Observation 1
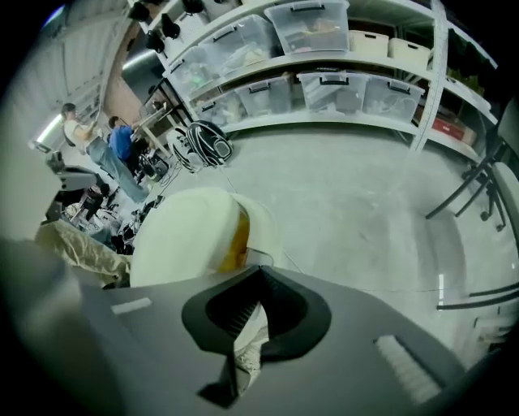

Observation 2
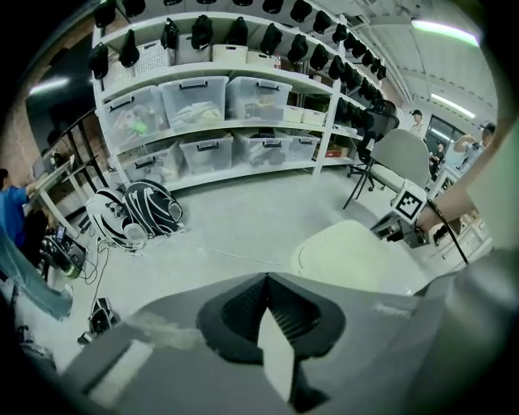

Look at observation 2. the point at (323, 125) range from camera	105.2 cm.
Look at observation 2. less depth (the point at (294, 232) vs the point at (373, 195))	The point at (294, 232).
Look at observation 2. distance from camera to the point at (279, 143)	93.1 cm.
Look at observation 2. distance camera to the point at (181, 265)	60.8 cm.
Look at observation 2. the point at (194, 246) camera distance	70.1 cm.
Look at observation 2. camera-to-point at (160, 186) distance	65.5 cm.
